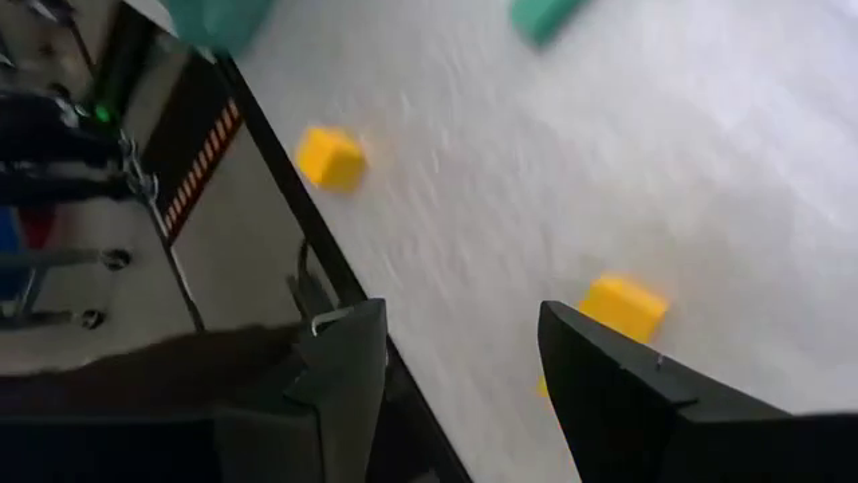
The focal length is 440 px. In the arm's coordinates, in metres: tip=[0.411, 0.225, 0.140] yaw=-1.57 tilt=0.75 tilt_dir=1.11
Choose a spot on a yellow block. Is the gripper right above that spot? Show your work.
Yellow block: pixel (621, 307)
Where the gripper would land: (622, 269)
Offset right in the image ≈ 0.008 m
Offset up in the image ≈ -0.014 m
Image right, in the arm's axes = (cos(yaw), sin(yaw)) = (cos(-1.57), sin(-1.57)) = (0.001, -1.000)
Image up, in the arm's axes = (-sin(yaw), cos(yaw)) = (1.000, 0.001)
Move = offset right × image right + offset up × image up = 0.008 × (0.001, -1.000) + (-0.014) × (1.000, 0.001) = (-0.014, -0.008) m
New position = tip + move = (0.411, 0.225) + (-0.014, -0.008) = (0.397, 0.217) m
Distance to move = √((-0.014)² + (-0.008)²) = 0.016 m
Lined up (within 0.02 m)? 0.016 < 0.02, so yes
